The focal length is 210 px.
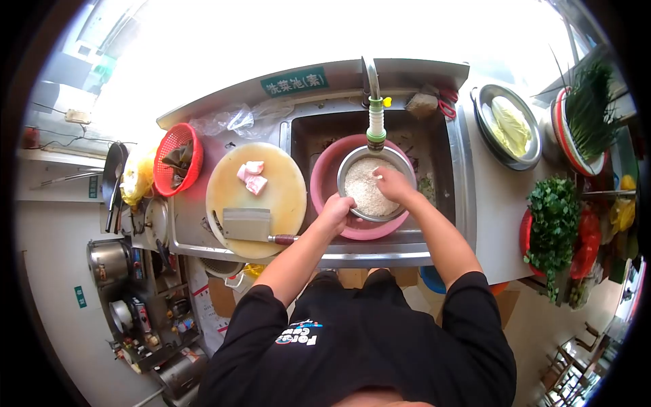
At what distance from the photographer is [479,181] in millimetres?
531

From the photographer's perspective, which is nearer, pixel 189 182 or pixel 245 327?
pixel 245 327

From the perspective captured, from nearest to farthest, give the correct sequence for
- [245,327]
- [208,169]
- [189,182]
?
[245,327] < [189,182] < [208,169]

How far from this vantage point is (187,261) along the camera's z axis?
1586mm

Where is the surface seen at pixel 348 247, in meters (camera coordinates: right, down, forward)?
(0.052, 0.122, 0.659)

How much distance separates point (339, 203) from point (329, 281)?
0.393m

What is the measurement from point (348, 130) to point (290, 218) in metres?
0.640

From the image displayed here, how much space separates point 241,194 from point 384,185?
0.438 metres

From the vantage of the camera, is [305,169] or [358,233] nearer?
[358,233]

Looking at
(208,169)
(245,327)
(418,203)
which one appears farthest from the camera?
(208,169)

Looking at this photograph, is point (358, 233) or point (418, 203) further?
point (358, 233)

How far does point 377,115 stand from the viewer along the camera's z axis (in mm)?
370

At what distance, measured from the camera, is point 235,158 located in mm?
625

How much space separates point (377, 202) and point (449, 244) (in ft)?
0.804

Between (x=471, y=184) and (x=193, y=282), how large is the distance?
219.0 centimetres

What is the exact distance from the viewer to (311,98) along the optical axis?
0.599 m

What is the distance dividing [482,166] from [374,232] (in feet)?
1.390

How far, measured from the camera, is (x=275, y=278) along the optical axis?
364 millimetres

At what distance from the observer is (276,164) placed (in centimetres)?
60.7

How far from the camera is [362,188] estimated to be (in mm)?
563

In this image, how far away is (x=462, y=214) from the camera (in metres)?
0.546

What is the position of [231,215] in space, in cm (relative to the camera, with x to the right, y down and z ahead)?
(-32.7, 2.0, 62.9)

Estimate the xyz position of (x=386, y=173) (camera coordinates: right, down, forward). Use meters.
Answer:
(0.130, -0.087, 0.489)
